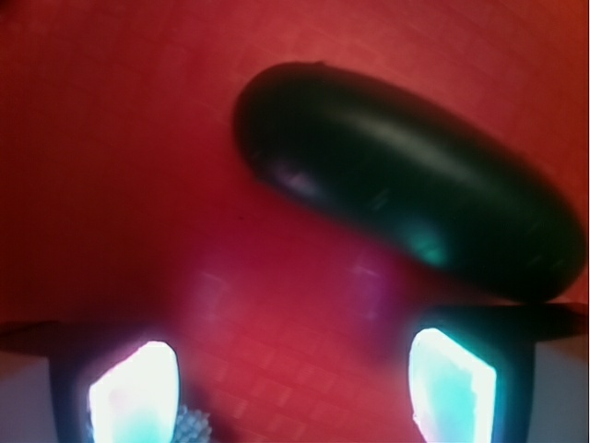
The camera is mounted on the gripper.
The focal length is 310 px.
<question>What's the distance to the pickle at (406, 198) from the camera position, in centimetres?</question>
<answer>About 6 centimetres.</answer>
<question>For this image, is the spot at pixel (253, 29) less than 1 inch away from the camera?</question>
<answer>Nope.</answer>
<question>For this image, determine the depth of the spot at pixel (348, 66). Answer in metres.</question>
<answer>Roughly 0.06 metres.</answer>
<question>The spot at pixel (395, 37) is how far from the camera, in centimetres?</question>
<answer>Depth: 6 centimetres.</answer>
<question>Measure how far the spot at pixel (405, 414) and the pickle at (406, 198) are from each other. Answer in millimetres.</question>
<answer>~61 millimetres</answer>
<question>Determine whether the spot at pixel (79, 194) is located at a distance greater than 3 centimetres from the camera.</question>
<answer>Yep.</answer>
